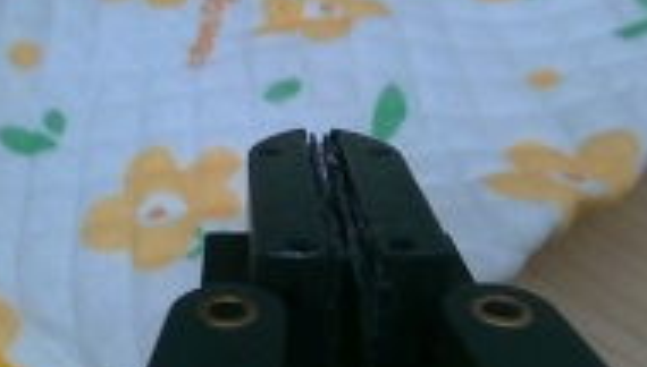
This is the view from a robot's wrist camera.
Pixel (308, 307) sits 8.0 cm from the camera.
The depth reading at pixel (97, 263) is 12.8 cm.
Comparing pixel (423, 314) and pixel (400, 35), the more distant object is pixel (400, 35).
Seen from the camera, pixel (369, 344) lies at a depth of 8.0 cm.
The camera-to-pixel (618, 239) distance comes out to 15.1 cm.
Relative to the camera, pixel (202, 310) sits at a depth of 7.3 cm.
